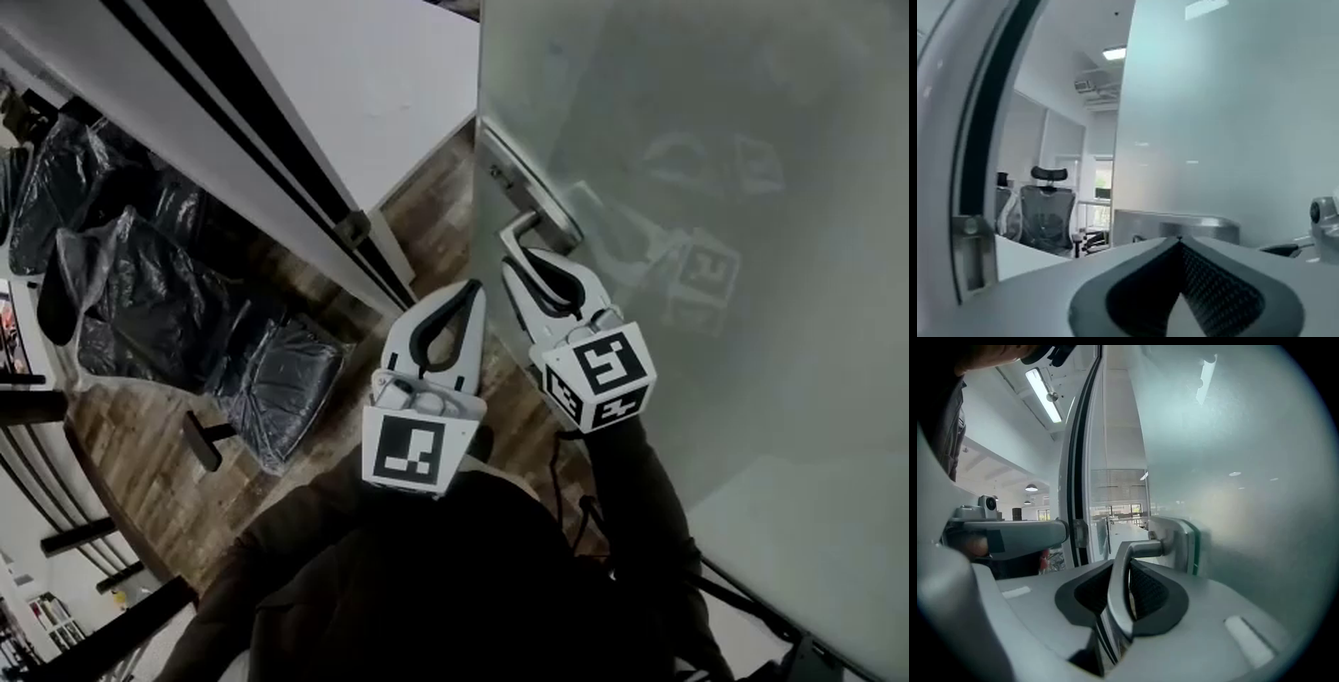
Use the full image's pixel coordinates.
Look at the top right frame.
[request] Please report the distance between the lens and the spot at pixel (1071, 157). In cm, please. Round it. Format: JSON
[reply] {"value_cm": 429}
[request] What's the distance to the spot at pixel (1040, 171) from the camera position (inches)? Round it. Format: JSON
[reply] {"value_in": 77}
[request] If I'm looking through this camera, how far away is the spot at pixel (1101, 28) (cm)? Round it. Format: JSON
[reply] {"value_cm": 307}
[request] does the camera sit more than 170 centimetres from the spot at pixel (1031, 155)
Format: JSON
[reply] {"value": true}
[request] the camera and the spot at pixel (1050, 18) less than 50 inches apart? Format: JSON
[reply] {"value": false}
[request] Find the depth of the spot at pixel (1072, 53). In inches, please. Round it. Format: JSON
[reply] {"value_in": 151}
